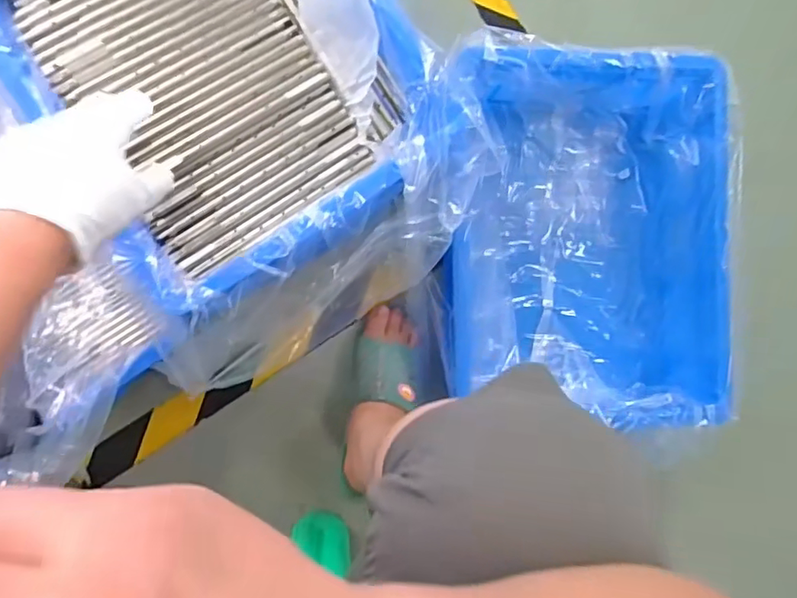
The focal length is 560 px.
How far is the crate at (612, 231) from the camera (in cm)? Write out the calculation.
Edge pixels: (615, 50), (615, 427)
Actual size: about 44.5 cm
Size in pixels = 427 - 50 = 377 px
Distance = focal length * actual size / size in pixels = 560 * 44.5 / 377 = 66.1 cm
